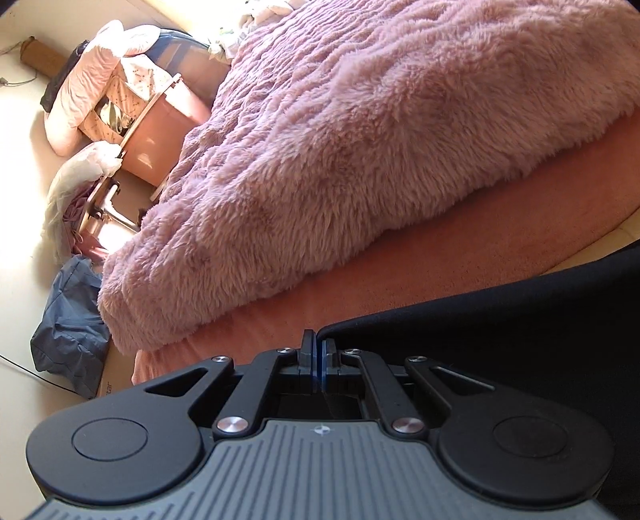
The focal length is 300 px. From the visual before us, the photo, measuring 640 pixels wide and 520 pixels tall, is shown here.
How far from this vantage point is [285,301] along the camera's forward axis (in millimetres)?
253

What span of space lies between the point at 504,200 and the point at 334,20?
2.295 ft

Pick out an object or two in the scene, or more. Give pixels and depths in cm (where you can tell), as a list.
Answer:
- dark pants [500, 320]
- blue bag [68, 320]: 72.1 cm
- salmon-pink sheet [460, 248]: 19.1 cm
- fluffy pink blanket [359, 140]: 17.0 cm
- pink tub [155, 140]: 129.3 cm

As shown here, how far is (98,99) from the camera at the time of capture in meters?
0.98

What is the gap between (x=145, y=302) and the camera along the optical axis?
0.27 meters

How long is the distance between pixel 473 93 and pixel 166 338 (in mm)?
361

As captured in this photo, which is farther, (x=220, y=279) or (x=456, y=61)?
(x=220, y=279)

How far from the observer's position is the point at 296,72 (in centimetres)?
40.8

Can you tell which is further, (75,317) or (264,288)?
(75,317)

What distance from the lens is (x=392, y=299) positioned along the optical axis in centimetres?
21.2

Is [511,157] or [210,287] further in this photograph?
[210,287]

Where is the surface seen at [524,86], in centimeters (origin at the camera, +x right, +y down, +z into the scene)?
(12.9, -11.4, 12.8)

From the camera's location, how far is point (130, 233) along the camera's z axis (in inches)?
47.84

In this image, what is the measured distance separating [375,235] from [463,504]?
0.18 meters

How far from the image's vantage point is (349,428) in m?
0.06

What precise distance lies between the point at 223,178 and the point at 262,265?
8.8 centimetres

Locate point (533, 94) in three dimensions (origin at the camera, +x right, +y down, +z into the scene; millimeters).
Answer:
(137, -111, 129)

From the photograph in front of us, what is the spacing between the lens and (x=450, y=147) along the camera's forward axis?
6.31 inches
